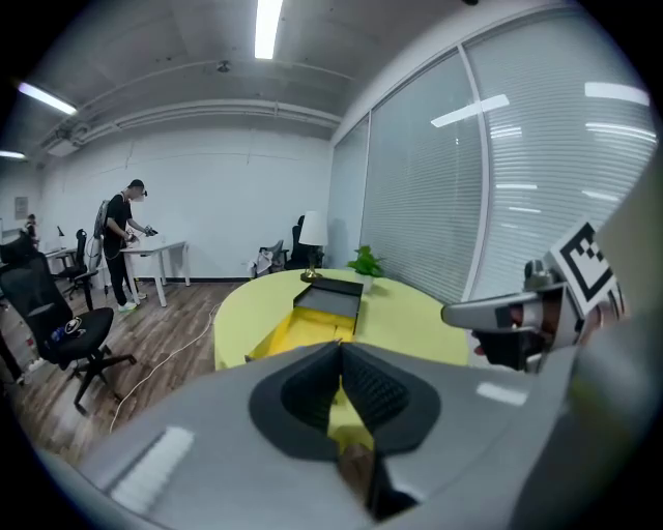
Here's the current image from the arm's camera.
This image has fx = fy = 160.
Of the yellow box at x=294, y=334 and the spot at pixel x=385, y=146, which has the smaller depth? the yellow box at x=294, y=334
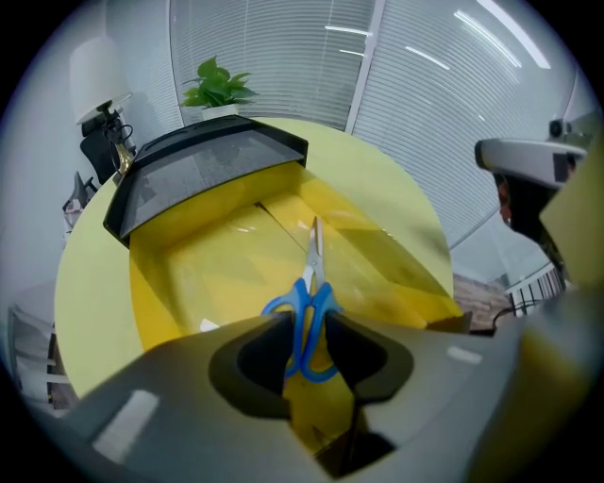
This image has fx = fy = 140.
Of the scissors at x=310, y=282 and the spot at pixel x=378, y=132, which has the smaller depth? the scissors at x=310, y=282
